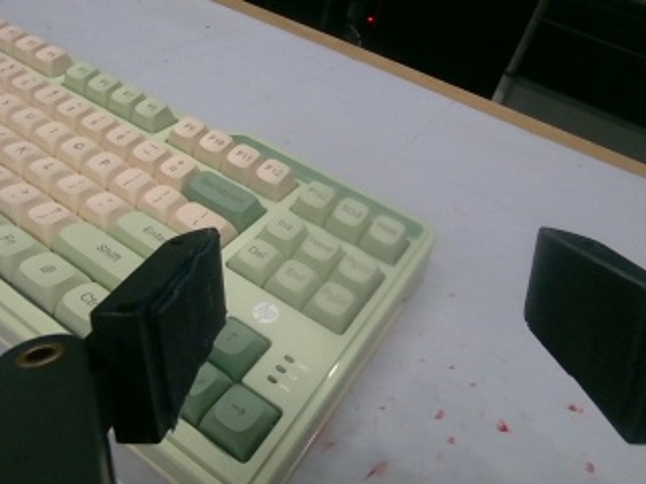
Looking at the point at 202,317 and the point at 110,325, the one further back is the point at 202,317.
The depth at the point at 128,186 is 8.0 inches.
Relative to the camera, the point at 394,119 sits at a depth of 14.9 inches.
Of the point at 293,186 and the point at 182,226, the more distant from the viewpoint is the point at 293,186.
The point at 227,192 is at a depth of 8.1 inches.
